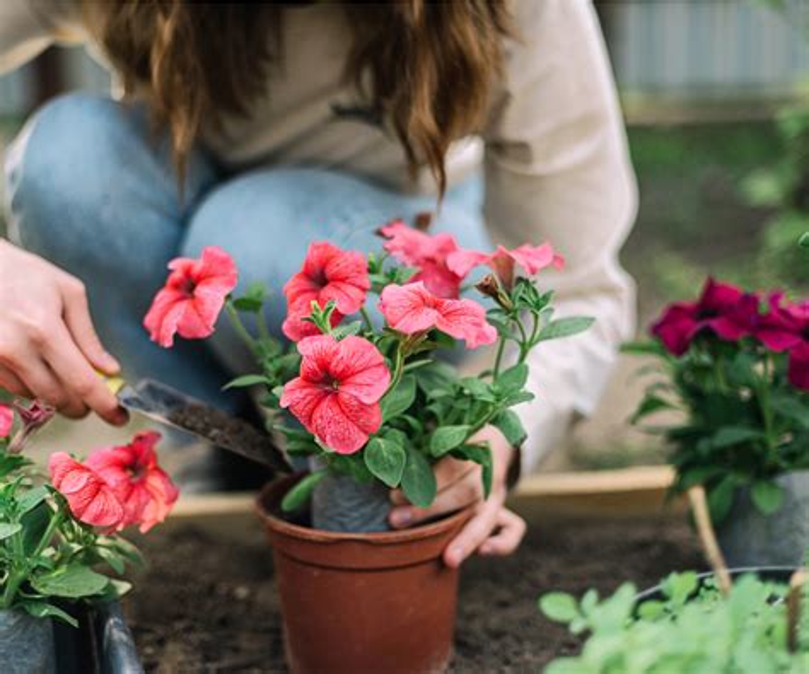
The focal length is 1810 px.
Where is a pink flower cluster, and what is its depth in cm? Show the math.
Position in the image: (116, 485)
Edge pixels: (52, 480), (178, 492)
Size in pixels = √((178 - 52)² + (492 - 480)²) = 127 px
Physical size ≈ 8.4 cm
Distance = focal length × physical size / size in pixels = 1810 × 8.4 / 127 = 119.7 cm
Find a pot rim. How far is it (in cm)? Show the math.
Position in the image: (352, 536)
Edge pixels: (258, 514), (468, 517)
Size in pixels = √((468 - 258)² + (517 - 514)²) = 210 px
Physical size ≈ 14.2 cm
Distance = focal length × physical size / size in pixels = 1810 × 14.2 / 210 = 122.4 cm
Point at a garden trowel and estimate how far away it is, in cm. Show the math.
Position in the image: (198, 420)
Edge pixels: (108, 379), (291, 468)
Size in pixels = √((291 - 108)² + (468 - 379)²) = 203 px
Physical size ≈ 13.9 cm
Distance = focal length × physical size / size in pixels = 1810 × 13.9 / 203 = 123.9 cm
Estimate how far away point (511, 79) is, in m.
1.462
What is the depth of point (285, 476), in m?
1.318
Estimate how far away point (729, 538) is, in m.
1.375
